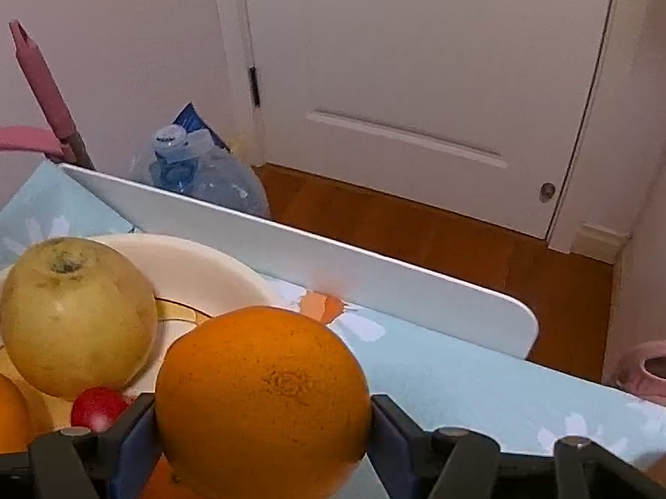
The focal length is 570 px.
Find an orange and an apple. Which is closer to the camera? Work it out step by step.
Orange: at (262, 401), depth ≈ 11.8 cm
Apple: at (78, 309), depth ≈ 21.6 cm
Comparison: 11.8 < 21.6
Closer: orange
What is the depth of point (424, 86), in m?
1.104
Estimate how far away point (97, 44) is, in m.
0.917
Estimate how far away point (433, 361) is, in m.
0.250
